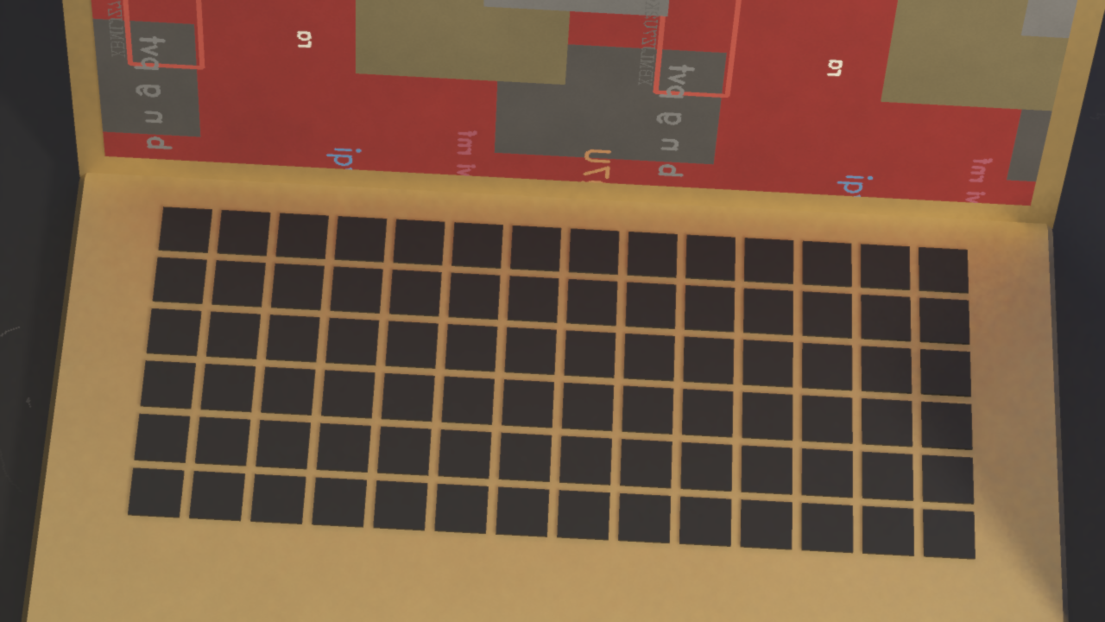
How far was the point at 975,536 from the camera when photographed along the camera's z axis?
39.77 inches

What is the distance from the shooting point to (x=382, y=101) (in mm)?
1033

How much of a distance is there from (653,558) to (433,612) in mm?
70

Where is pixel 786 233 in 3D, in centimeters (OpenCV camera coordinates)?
(7.7, -2.5, 106.2)

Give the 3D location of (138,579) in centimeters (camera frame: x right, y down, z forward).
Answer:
(-12.7, 8.2, 99.3)

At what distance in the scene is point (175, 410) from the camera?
3.352 ft

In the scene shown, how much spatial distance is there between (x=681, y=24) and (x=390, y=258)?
127 mm

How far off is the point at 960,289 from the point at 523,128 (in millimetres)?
151

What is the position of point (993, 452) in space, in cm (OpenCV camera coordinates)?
(13.9, 4.5, 102.5)

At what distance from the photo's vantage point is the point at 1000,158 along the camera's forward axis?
1.044m

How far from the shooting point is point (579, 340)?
1.038 meters

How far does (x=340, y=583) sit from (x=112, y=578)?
7.0 cm

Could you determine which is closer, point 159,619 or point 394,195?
point 159,619

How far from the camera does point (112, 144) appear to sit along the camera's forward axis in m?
1.052

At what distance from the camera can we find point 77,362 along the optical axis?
102.9 cm

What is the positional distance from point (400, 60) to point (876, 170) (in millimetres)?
159

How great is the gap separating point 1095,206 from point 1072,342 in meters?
0.054

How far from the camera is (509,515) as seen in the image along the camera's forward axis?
1.007 m

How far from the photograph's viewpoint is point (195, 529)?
1002mm

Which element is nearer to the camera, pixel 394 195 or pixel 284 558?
pixel 284 558
